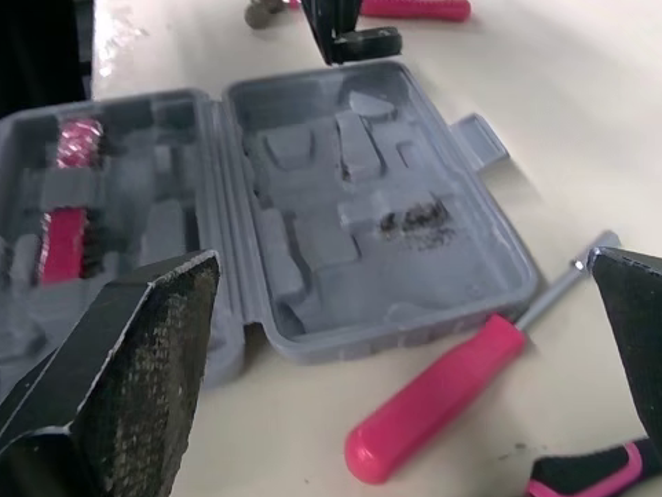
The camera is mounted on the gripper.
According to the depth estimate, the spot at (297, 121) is 0.324m from the camera.
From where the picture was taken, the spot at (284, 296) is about 0.233m away.
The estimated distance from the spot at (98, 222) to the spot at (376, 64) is 0.186m.
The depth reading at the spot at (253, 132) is 0.316m.
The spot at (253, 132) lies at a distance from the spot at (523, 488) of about 0.228m.
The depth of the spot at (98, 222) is 0.269m.
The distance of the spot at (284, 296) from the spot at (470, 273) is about 0.086m.
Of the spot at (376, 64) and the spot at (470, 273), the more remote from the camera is the spot at (376, 64).
